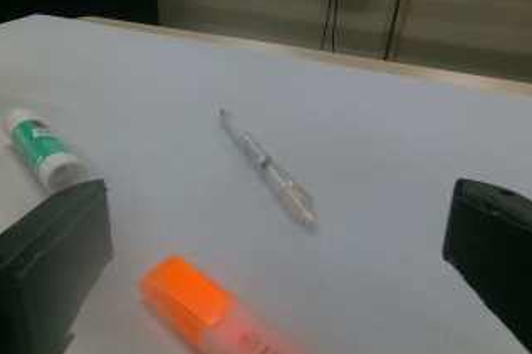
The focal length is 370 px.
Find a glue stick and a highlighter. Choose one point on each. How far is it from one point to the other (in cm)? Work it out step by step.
Glue stick: at (52, 163), depth ≈ 21.5 cm
Highlighter: at (229, 333), depth ≈ 13.8 cm
Difference across the image ≈ 12.6 cm
Depth difference = 21.5 − 13.8 = 7.7 cm
Distance = √(difference across the image² + depth difference²) = √(12.6² + 7.7²) = 14.8 cm
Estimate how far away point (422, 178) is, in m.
0.240
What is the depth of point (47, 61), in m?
0.425
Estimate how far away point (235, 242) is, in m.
0.196
